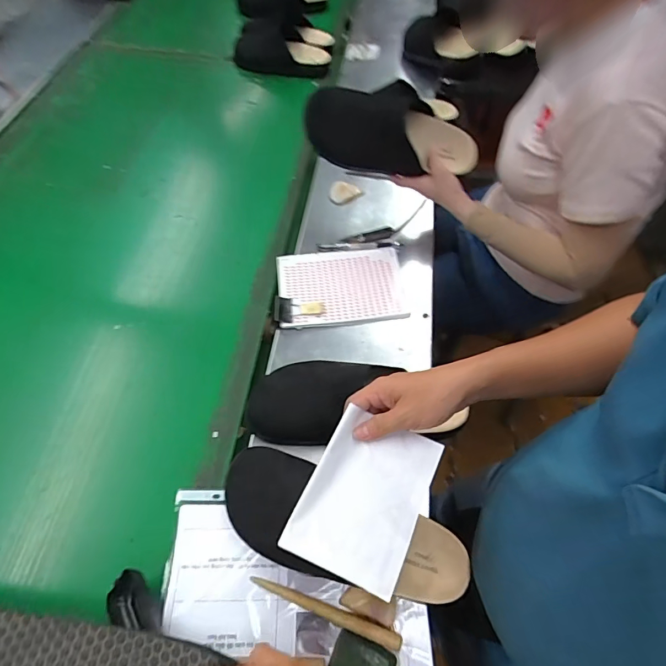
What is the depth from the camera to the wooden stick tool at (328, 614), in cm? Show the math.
Edge pixels: (253, 576), (401, 645)
Physical size across the line of sight: about 18.4 cm
Size in the image = sqrt((401 - 253)^2 + (645 - 576)^2) = 163 px
Focal length: about 410 px
Depth = focal length * physical size / size in the image = 410 * 18.4 / 163 = 46.3 cm
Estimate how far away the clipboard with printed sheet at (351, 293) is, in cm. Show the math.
Edge pixels: (278, 295), (404, 284)
Physical size across the line of sight: about 21.6 cm
Size in the image = sqrt((404 - 278)^2 + (295 - 284)^2) = 126 px
Depth = focal length * physical size / size in the image = 410 * 21.6 / 126 = 70.3 cm
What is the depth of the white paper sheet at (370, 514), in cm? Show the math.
Edge pixels: (417, 434), (344, 580)
Physical size across the line of sight: about 15.8 cm
Size in the image = sqrt((417 - 344)^2 + (580 - 434)^2) = 163 px
Depth = focal length * physical size / size in the image = 410 * 15.8 / 163 = 39.7 cm
